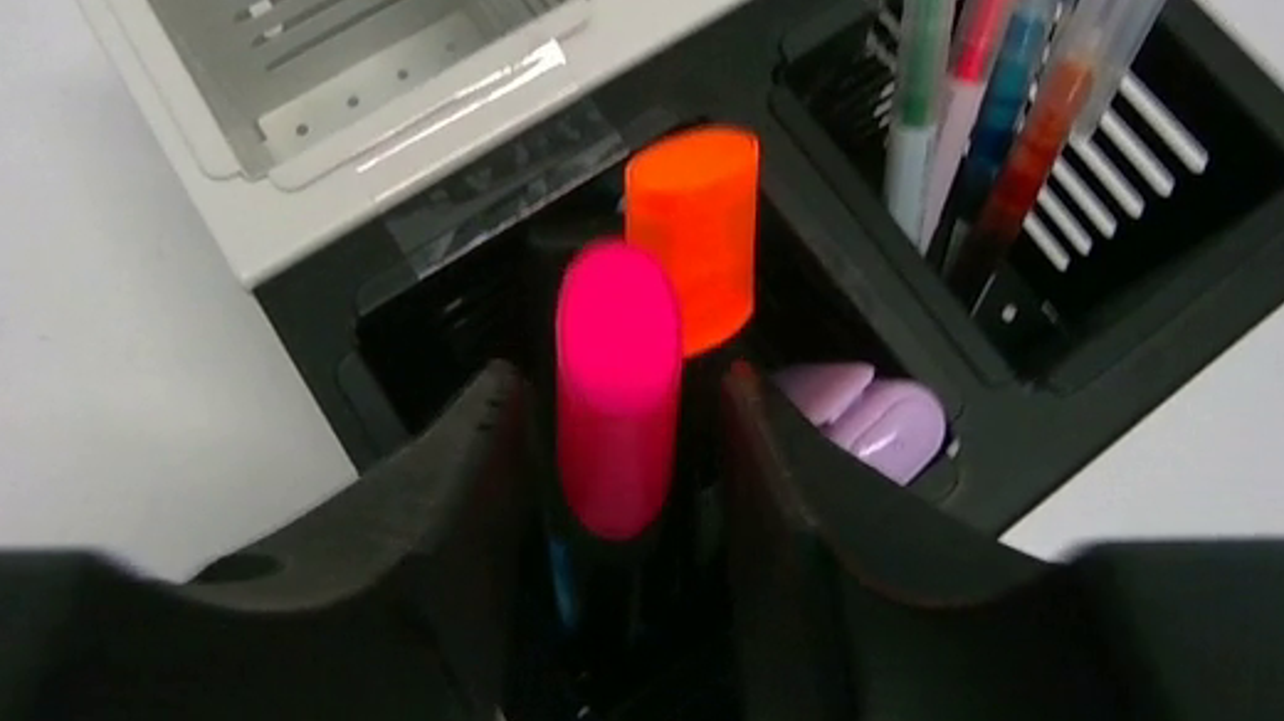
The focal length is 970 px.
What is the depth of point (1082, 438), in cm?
16.5
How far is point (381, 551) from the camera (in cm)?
7.9
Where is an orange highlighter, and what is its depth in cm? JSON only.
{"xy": [695, 233], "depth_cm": 15.1}
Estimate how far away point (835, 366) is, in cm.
17.1
